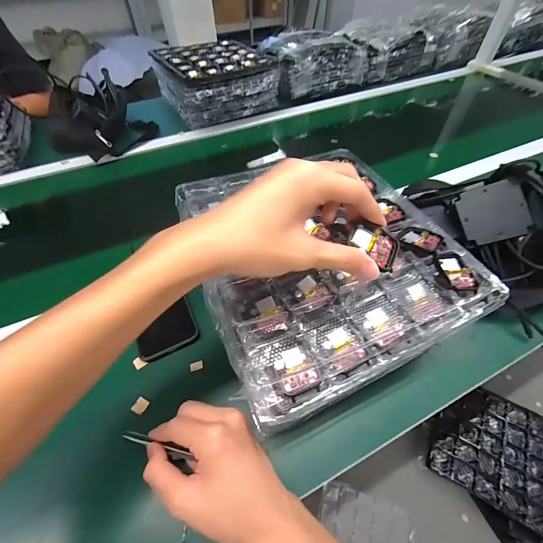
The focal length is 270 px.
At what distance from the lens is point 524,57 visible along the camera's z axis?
115.4cm

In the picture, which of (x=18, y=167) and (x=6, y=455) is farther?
(x=18, y=167)

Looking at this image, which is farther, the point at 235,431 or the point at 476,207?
the point at 476,207

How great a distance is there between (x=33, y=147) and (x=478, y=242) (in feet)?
3.283

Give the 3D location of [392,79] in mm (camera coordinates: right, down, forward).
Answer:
(417, -662, 943)

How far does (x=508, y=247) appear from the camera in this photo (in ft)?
1.202

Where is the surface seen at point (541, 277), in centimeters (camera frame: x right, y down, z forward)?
(40.6, 1.0, 41.2)

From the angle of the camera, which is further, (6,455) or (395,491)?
(395,491)

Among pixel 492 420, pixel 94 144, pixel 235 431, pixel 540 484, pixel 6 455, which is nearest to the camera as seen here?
pixel 6 455

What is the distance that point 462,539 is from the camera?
74.6cm

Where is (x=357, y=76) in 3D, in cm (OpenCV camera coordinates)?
(26.7, -61.0, 85.5)

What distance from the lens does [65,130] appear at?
624 mm

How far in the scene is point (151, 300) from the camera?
0.558 ft

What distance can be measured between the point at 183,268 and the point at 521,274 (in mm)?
440

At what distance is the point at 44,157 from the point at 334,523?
1.272 metres

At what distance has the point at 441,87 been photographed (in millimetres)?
1035

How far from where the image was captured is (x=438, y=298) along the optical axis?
10.38 inches

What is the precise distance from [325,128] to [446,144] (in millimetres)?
648

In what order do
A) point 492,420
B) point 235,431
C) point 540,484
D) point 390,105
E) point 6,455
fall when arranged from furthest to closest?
point 390,105 > point 492,420 > point 540,484 > point 235,431 > point 6,455

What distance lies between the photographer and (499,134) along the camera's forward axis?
1.037 meters

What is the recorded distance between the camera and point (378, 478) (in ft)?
2.697

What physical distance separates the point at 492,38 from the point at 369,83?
451 mm

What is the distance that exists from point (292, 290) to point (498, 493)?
977mm
